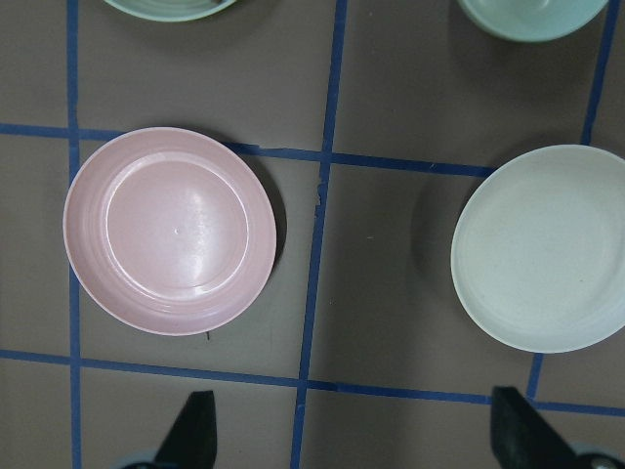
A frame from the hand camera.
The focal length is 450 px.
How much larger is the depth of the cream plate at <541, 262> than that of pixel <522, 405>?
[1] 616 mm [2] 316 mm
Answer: 2
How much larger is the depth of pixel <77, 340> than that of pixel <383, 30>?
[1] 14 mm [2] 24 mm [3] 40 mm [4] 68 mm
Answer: 4
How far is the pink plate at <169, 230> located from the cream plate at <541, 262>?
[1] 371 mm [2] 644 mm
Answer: 1
